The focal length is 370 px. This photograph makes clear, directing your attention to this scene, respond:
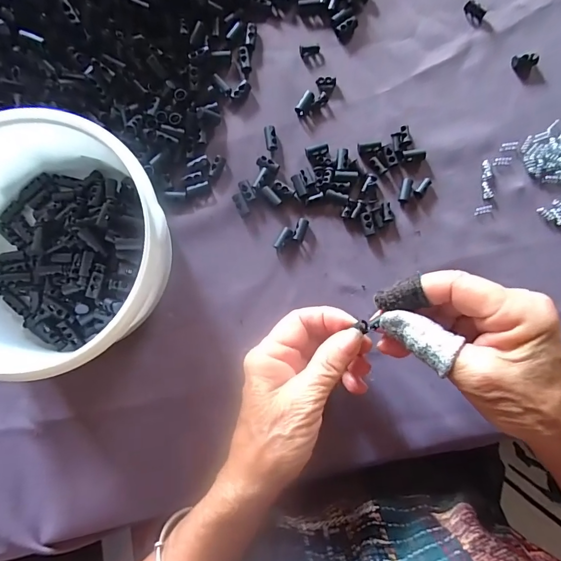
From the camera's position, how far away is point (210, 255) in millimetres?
293

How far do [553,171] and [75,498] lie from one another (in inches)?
17.73

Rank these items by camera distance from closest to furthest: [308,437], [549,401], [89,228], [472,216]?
[549,401]
[308,437]
[89,228]
[472,216]

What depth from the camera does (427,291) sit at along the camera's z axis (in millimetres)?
209

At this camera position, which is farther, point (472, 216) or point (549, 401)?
point (472, 216)

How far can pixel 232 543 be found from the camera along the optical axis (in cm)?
22.6

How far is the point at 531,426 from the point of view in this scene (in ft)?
0.621

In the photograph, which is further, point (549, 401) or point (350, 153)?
point (350, 153)

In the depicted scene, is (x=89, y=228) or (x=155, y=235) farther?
(x=89, y=228)

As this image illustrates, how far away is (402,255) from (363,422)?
134 mm

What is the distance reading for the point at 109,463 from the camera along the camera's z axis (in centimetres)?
28.4

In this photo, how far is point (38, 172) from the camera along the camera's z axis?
28.8cm

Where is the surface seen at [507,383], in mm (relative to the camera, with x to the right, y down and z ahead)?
(115, 52, 188)

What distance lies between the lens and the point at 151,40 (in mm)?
288

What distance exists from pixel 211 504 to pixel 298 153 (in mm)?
259

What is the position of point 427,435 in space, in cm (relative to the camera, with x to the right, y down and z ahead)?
(11.0, 11.6, 27.7)

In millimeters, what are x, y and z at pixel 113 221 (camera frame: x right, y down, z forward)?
(-119, -42, 264)

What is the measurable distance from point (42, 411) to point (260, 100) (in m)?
0.301

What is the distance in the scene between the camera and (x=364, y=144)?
298 mm

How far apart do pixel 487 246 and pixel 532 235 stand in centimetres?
3.8

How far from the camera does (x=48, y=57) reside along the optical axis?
262mm

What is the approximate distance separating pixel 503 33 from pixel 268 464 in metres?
0.379

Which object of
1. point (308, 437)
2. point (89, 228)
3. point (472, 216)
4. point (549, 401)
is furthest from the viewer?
point (472, 216)
